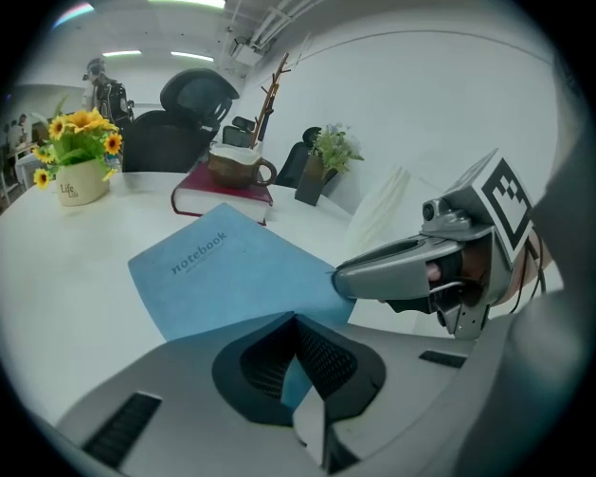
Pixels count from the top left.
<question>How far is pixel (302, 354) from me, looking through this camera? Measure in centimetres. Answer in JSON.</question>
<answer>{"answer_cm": 8.9}</answer>
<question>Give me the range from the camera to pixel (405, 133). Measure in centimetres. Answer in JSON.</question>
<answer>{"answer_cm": 52.4}</answer>
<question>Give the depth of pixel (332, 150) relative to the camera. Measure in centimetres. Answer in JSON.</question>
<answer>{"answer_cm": 41.6}</answer>
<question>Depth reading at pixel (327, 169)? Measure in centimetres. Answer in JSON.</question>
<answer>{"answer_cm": 46.1}</answer>
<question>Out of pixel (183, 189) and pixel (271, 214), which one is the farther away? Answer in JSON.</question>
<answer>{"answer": "pixel (271, 214)"}</answer>
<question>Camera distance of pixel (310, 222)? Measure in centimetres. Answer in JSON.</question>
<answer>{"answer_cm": 36.6}</answer>
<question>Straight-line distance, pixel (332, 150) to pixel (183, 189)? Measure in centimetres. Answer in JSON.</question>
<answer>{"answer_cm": 43.0}</answer>
